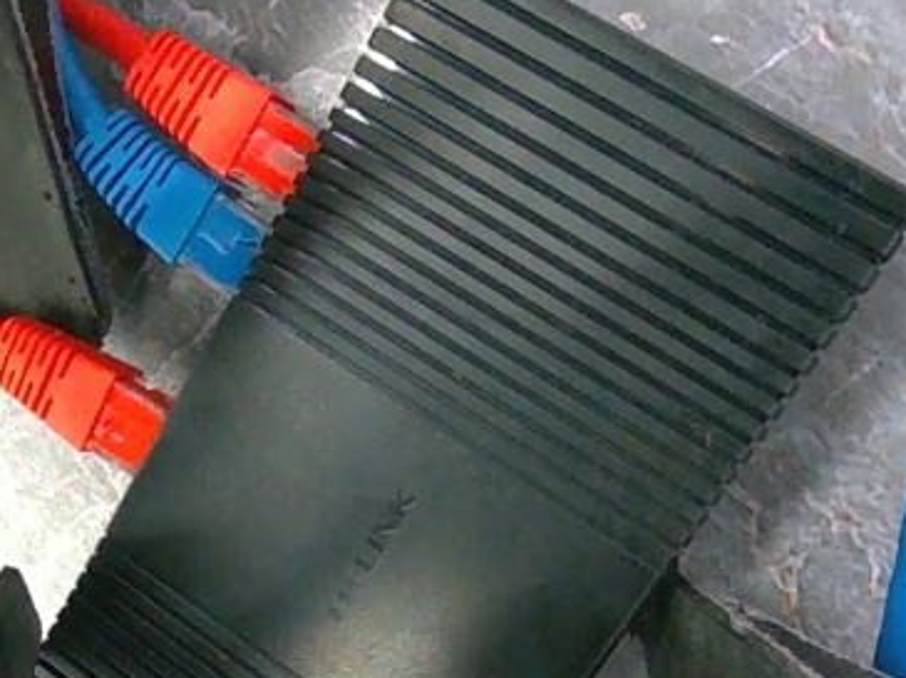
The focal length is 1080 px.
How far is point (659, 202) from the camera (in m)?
0.120
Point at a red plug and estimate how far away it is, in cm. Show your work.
Pixel: (85, 393)
Endpoints: (55, 427), (96, 351)
Size in the image = sqrt((96 - 55)**2 + (427 - 351)**2) = 86 px
Real size ~ 1.3 cm
Distance = focal length * real size / size in the image = 1080 * 1.3 / 86 = 16.3 cm
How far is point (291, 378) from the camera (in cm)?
13.6
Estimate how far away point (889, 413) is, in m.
0.142
